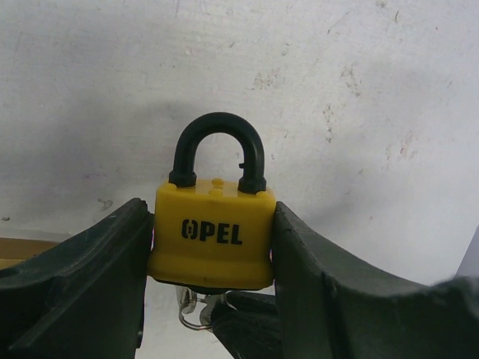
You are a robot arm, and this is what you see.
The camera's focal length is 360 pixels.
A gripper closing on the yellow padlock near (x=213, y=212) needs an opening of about 4.2 cm.
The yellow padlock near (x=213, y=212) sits 12.4 cm from the camera.
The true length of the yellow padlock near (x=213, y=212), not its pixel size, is 6.4 cm.
